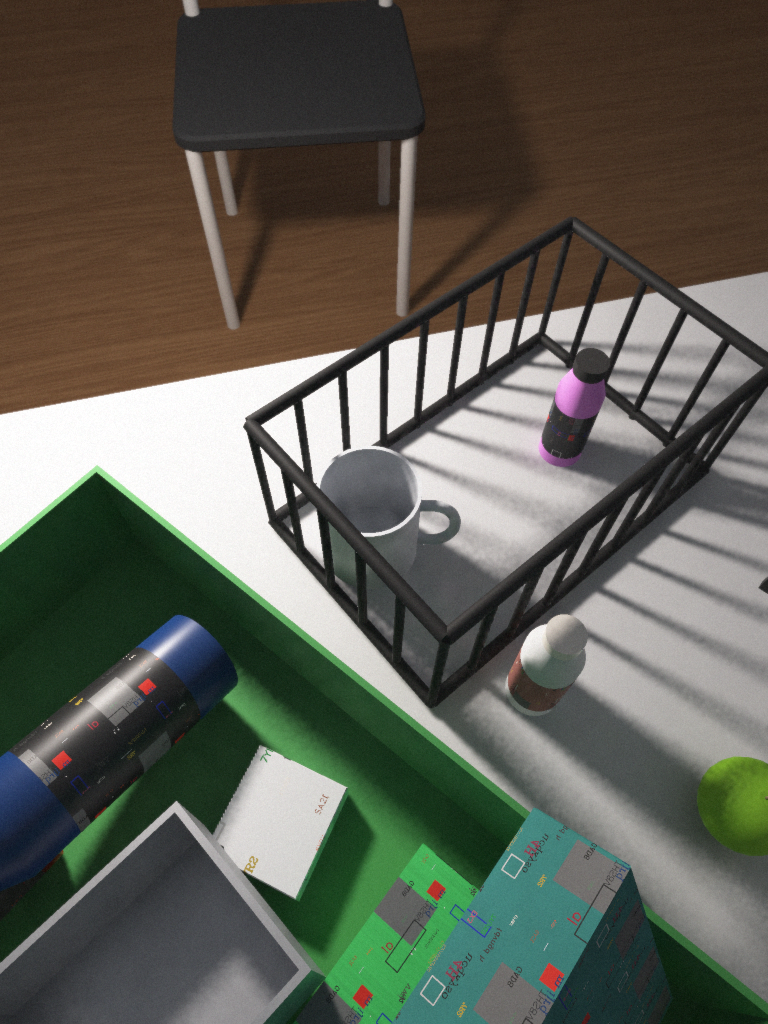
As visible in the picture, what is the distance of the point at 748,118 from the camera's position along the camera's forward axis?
81.27 inches

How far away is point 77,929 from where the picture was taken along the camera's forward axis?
49.2 cm

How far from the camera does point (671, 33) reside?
2275 millimetres

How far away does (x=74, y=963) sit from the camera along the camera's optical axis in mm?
510

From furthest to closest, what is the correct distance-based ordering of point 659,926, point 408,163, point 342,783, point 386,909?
point 408,163 → point 342,783 → point 386,909 → point 659,926

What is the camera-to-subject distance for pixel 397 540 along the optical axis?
0.620 meters

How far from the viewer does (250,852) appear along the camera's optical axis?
54.9cm

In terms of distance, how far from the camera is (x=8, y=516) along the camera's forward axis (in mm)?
723

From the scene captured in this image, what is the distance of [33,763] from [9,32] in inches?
100.27

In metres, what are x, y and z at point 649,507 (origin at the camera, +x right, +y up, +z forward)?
(0.248, 0.004, 0.696)

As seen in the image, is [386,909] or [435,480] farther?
[435,480]

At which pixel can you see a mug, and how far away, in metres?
[380, 506], 0.724 metres

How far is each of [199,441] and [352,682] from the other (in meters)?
0.350

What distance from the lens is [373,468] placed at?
668 mm

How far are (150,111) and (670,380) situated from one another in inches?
72.44

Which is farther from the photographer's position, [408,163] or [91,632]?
[408,163]

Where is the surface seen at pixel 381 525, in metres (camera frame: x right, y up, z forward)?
(-0.002, -0.013, 0.717)

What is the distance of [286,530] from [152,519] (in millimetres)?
144
